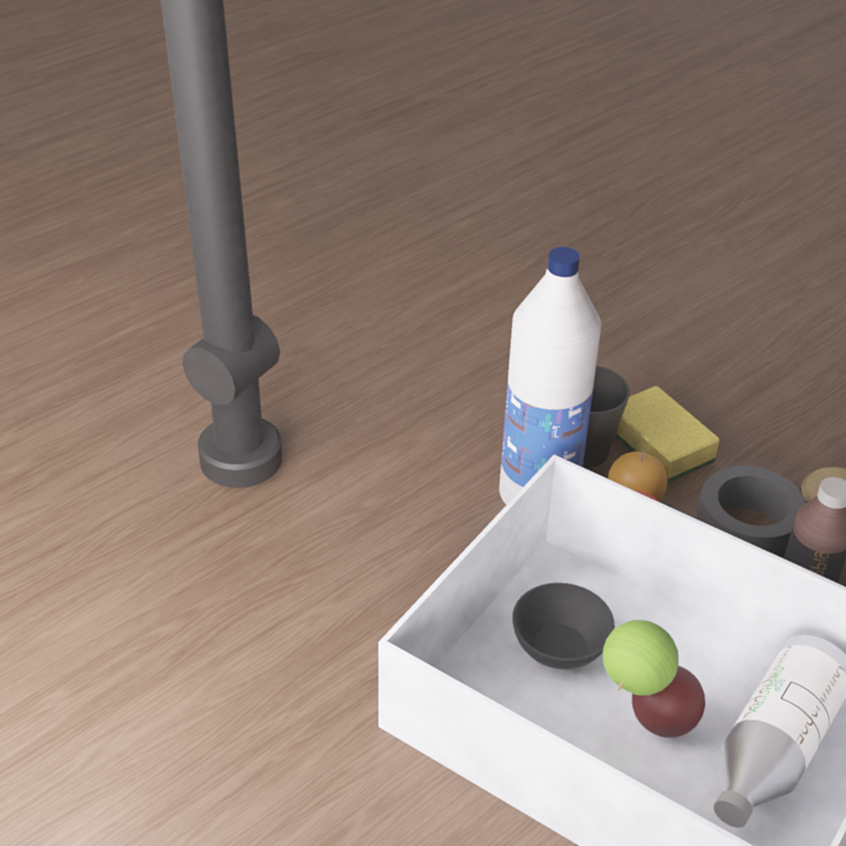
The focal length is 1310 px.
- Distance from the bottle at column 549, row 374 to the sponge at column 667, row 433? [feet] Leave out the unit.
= 0.8
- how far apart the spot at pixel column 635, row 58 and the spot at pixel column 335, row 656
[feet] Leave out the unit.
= 4.7
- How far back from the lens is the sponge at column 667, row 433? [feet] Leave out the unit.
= 4.9
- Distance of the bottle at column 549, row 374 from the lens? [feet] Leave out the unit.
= 4.3
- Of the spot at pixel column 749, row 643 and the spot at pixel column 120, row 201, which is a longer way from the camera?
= spot at pixel column 120, row 201
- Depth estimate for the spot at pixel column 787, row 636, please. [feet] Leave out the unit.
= 4.2
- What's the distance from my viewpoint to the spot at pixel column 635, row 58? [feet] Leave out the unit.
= 7.6
